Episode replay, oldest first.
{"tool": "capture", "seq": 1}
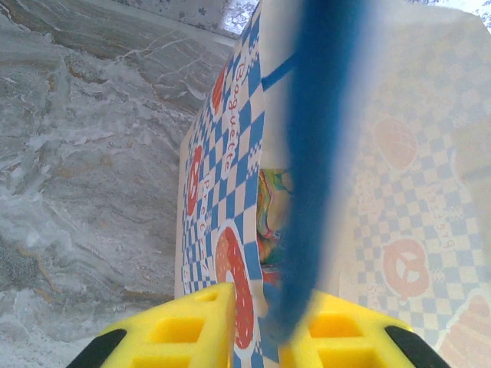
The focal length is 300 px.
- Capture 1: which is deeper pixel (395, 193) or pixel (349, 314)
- Pixel (395, 193)
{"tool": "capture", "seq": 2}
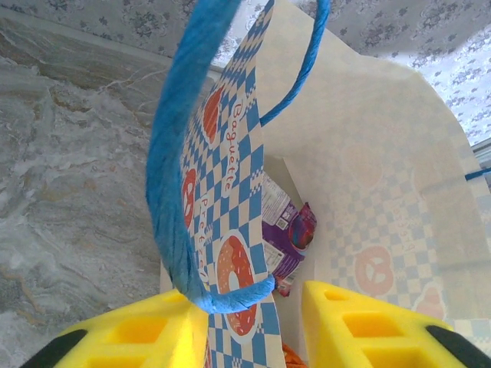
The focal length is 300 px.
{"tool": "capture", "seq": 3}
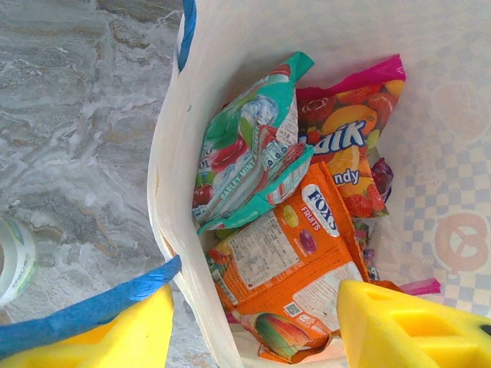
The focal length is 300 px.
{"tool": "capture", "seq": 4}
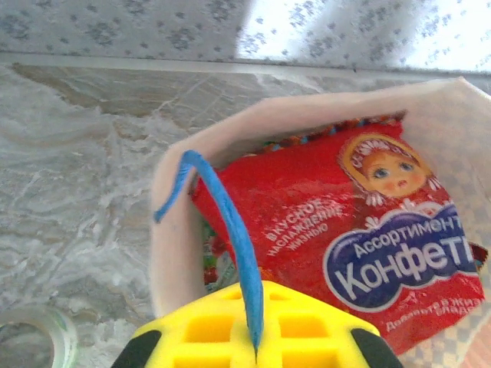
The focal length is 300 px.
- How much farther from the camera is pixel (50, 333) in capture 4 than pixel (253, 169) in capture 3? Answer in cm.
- 8.8 cm
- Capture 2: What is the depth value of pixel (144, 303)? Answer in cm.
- Approximately 7.5 cm
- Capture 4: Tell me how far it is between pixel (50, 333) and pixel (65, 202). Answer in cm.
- Approximately 16.4 cm
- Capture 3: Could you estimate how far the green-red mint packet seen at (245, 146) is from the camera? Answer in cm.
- Approximately 23.5 cm
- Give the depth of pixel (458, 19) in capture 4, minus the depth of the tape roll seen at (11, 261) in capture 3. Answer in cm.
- 20.1 cm
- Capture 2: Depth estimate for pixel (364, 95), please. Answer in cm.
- Approximately 27.4 cm
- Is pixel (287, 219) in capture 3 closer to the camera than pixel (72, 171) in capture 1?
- Yes
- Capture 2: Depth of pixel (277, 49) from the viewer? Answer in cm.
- Approximately 21.9 cm
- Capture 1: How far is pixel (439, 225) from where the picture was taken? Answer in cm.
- Approximately 25.9 cm
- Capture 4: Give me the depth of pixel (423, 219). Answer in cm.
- Approximately 21.9 cm
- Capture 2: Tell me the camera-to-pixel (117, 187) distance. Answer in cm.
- Approximately 38.1 cm
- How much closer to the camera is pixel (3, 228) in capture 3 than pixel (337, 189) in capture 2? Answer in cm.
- 9.1 cm
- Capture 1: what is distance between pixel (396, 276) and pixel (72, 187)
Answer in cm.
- Approximately 34.6 cm
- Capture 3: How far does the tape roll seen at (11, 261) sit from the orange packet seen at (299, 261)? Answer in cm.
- Approximately 25.7 cm
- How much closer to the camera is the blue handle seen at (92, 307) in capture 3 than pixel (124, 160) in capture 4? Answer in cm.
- 35.7 cm
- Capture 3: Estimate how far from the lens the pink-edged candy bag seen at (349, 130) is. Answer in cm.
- Approximately 24.3 cm
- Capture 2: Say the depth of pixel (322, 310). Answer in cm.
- Approximately 7.0 cm
